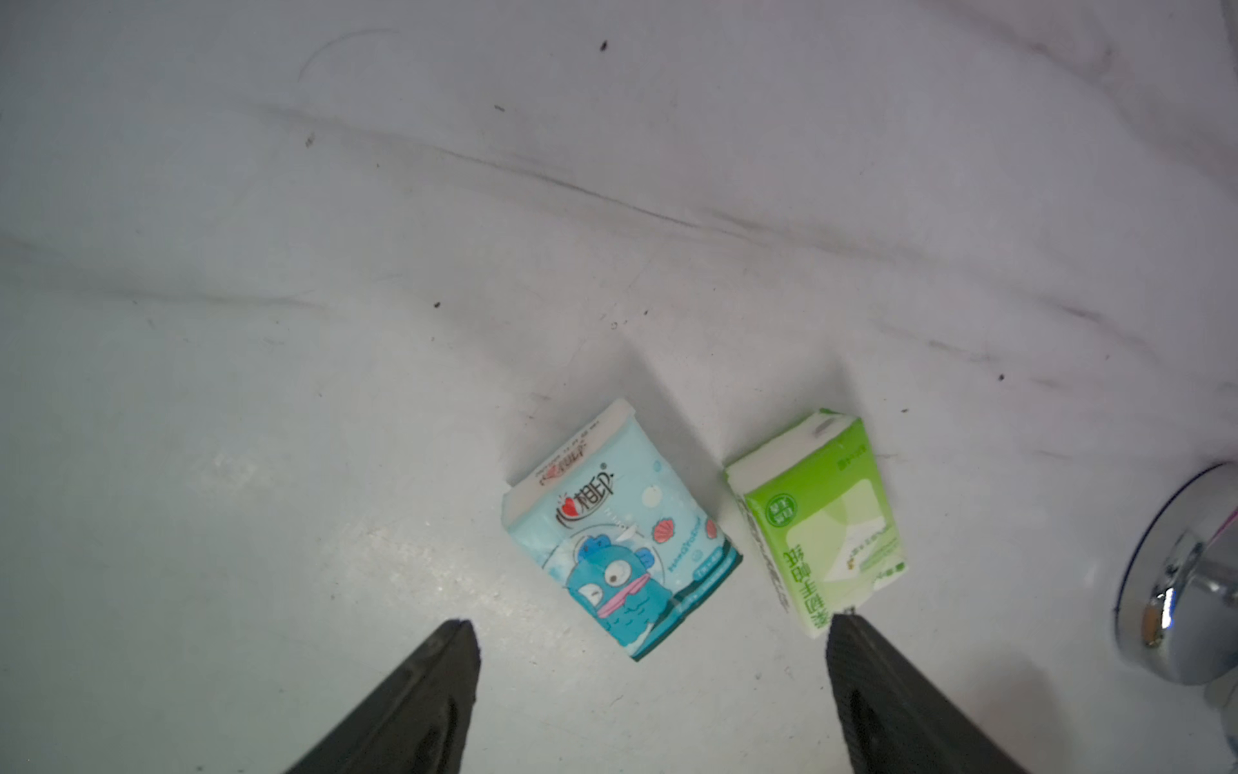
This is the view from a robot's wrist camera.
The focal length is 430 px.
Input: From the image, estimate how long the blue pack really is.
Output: ~7.2 cm
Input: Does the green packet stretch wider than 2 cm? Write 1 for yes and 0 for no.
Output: 1
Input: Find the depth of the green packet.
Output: ~15.8 cm
